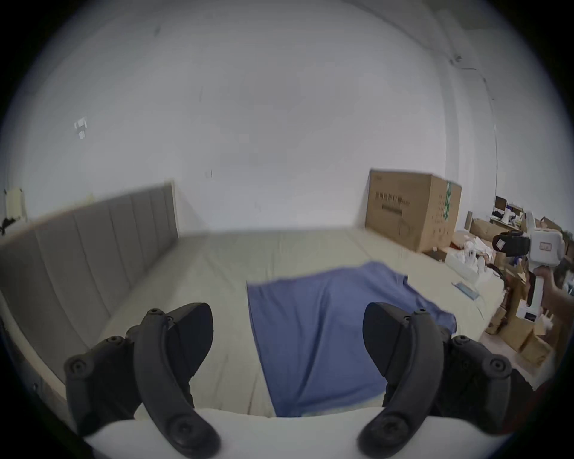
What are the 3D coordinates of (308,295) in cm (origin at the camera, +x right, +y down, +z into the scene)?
(7.3, 22.1, 54.6)

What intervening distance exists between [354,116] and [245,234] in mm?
1224

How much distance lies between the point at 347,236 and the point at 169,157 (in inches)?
52.95

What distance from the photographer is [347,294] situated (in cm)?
54.1

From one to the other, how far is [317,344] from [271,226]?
0.939m

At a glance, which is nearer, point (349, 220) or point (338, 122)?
point (338, 122)

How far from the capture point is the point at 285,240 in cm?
102.6

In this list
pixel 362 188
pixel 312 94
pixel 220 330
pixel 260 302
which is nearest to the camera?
pixel 220 330

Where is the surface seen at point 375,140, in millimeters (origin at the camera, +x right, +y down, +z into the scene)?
(746, -755, 1184)

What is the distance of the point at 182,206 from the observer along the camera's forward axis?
1.024m

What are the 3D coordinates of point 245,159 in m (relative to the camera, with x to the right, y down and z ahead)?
(-0.273, -0.464, 1.037)

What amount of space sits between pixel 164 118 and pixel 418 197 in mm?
1744

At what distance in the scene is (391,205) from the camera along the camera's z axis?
1086 mm

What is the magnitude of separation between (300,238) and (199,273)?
2.093 feet

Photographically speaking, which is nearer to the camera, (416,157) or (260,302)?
(260,302)

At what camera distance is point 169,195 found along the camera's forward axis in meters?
0.869

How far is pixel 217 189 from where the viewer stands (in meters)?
1.055

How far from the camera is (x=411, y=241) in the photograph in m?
0.913

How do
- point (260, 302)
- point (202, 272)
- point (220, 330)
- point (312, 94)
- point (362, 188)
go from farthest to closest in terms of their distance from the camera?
point (362, 188)
point (312, 94)
point (202, 272)
point (260, 302)
point (220, 330)

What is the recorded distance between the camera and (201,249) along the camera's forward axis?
857 millimetres

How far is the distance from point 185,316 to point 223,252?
32.52 inches

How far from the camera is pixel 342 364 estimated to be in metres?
0.291

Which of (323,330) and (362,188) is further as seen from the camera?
(362,188)
